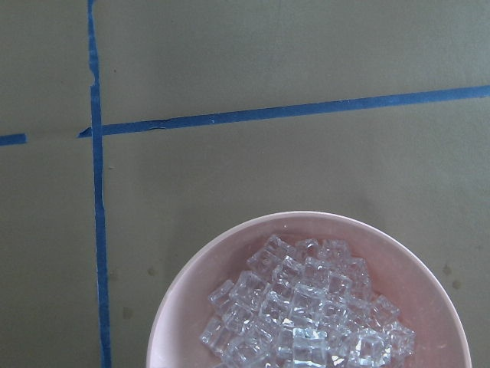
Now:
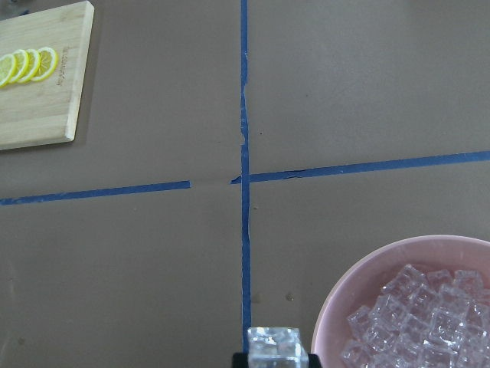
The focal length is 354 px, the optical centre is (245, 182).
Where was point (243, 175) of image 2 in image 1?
[94, 127]
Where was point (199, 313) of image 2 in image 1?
[47, 296]
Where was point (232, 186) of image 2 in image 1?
[80, 141]
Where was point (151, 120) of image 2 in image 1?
out of view
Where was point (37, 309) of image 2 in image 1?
out of view
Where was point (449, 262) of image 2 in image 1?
[315, 233]
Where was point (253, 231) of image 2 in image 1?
[107, 197]
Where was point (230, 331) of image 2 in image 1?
[84, 314]
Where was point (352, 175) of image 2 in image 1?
[224, 126]
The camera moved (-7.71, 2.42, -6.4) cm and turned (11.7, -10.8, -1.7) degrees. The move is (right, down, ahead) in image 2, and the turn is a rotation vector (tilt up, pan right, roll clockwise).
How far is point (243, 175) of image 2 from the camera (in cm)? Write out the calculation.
Same point in image 1: (94, 127)
Lens distortion: small
Without the rotation = (94, 127) rotated by (-11.7, 10.8, 1.7) degrees = (170, 198)
Parallax in x = 170 − 243 = -73 px
Pixels from centre = 170 − 245 = -75 px
Depth = (focal length × move right − pixels from centre × move ahead) ÷ parallax = (354 × (-7.71) − (-75) × (-6.4)) ÷ (-73) = (-2729.34 − 480) ÷ (-73) = -3209.34 ÷ (-73) = 44.0 cm
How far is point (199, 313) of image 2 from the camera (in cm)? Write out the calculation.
Same point in image 1: (47, 296)
Lens distortion: small
Without the rotation = (47, 296) rotated by (-11.7, 10.8, 1.7) degrees = (110, 363)
Parallax in x = 110 − 199 = -89 px
Pixels from centre = 110 − 245 = -135 px
Depth = (focal length × move right − pixels from centre × move ahead) ÷ parallax = (354 × (-7.71) − (-135) × (-6.4)) ÷ (-89) = (-2729.34 − 864) ÷ (-89) = -3593.34 ÷ (-89) = 40.4 cm
